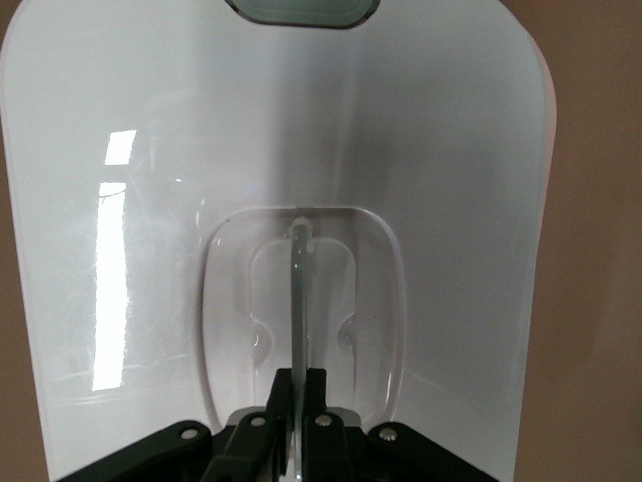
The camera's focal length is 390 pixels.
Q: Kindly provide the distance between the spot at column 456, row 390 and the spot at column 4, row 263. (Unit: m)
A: Roughly 0.332m.
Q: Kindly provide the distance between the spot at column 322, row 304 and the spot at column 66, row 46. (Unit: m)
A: Roughly 0.149m.
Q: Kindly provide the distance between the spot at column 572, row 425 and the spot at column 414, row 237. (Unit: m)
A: Roughly 0.367m.
